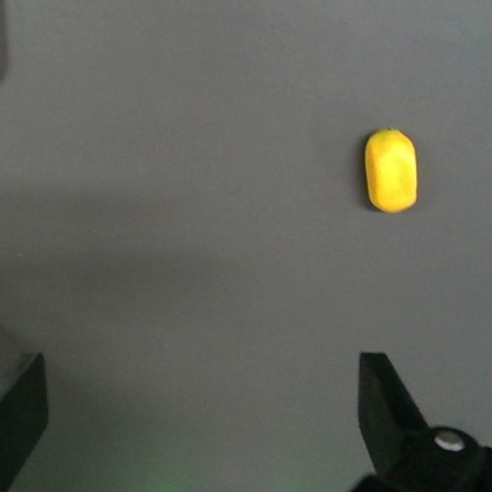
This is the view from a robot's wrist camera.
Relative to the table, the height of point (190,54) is 0.0 cm.
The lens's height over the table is 53.5 cm.
